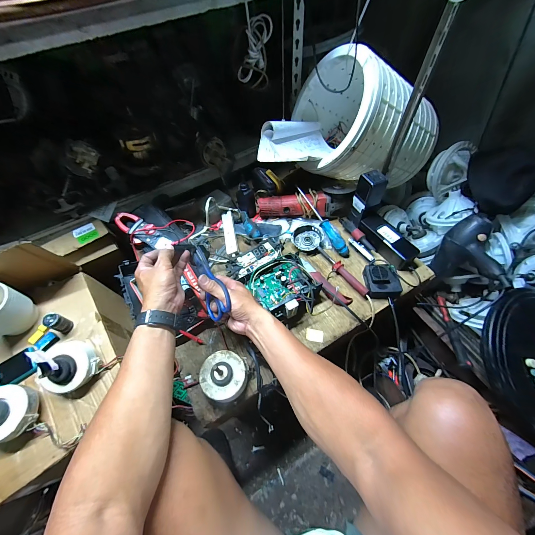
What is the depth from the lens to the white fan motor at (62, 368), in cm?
46.7
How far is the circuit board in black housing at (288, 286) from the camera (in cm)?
59.9
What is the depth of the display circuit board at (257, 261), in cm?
68.3
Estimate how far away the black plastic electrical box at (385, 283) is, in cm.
60.3
